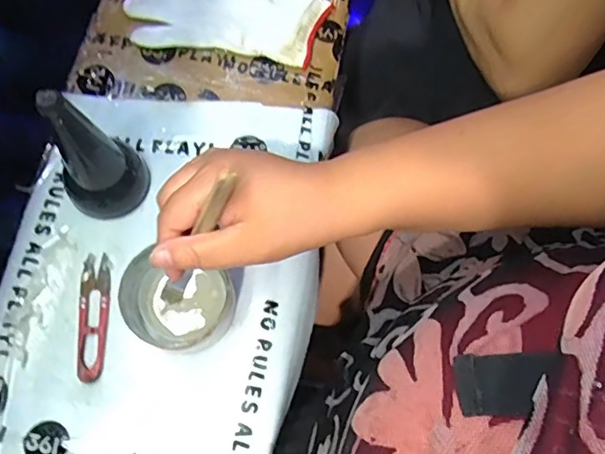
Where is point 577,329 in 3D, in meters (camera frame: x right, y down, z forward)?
(0.119, 0.044, 0.230)

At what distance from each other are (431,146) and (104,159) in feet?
0.823

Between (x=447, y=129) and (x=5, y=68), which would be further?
(x=5, y=68)

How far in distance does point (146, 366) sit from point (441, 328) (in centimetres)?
24.4

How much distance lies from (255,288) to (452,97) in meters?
0.375

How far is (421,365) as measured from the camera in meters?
0.312

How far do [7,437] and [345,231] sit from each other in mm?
310

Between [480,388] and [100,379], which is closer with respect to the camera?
[480,388]

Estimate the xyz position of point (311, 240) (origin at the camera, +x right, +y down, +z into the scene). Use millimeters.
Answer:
(6, 8, 324)

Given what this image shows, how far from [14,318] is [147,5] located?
1.059ft

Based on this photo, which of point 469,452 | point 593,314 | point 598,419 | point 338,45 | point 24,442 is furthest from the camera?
point 338,45

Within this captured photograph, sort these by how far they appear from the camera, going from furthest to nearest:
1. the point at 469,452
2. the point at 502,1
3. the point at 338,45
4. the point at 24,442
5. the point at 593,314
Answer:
1. the point at 338,45
2. the point at 502,1
3. the point at 24,442
4. the point at 469,452
5. the point at 593,314

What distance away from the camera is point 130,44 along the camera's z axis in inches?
20.69

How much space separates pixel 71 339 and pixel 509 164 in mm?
355

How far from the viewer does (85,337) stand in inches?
16.99

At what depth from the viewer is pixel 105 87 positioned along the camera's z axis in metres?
0.508

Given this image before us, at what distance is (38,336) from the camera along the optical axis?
0.430 metres

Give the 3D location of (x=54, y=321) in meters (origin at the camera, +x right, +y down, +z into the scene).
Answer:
(-0.203, 0.077, 0.435)

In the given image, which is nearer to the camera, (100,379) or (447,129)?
(447,129)

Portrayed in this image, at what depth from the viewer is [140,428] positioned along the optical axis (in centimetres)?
41.8

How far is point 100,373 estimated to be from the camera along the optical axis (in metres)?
0.428

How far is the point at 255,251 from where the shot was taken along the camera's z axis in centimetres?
31.8

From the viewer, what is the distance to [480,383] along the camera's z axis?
0.897 ft
